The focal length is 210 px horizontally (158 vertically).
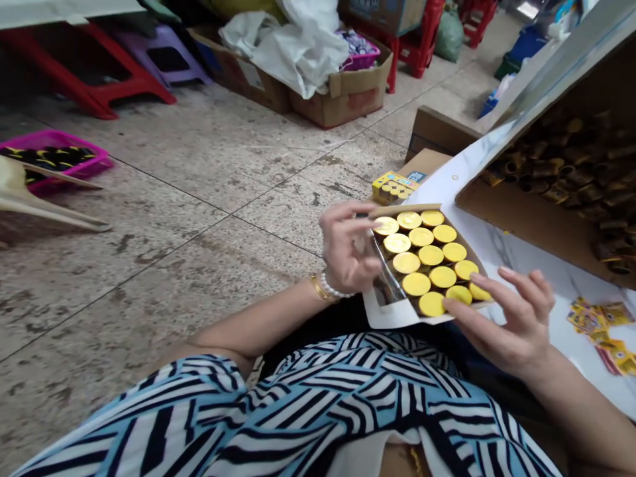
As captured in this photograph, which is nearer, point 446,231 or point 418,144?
point 446,231

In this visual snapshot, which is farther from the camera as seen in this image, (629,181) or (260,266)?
(260,266)

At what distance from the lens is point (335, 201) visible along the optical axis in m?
1.141

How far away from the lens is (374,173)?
3.942 ft

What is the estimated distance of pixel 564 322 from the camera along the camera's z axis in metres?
0.234

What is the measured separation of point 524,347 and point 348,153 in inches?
54.49

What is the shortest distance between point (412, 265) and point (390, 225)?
0.070 m

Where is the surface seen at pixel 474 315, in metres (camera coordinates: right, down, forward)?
(0.133, 0.093, 0.157)

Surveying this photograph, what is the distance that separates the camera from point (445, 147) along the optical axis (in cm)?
86.2

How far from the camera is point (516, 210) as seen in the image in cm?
32.6

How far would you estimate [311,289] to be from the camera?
299 mm

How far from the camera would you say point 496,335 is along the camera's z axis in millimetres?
142

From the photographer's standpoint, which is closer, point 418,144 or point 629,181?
point 629,181

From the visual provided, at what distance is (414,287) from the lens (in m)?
0.211

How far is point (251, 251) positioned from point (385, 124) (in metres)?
1.277

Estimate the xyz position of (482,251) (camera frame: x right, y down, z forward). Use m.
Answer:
(0.274, 0.031, 0.301)

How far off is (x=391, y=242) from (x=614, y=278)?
1.590 ft

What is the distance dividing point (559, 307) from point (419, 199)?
1.159 feet

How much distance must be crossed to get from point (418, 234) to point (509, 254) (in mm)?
222

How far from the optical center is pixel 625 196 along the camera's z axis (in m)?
0.225

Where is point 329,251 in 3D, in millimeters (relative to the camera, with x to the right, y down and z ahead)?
(12, 18, 236)
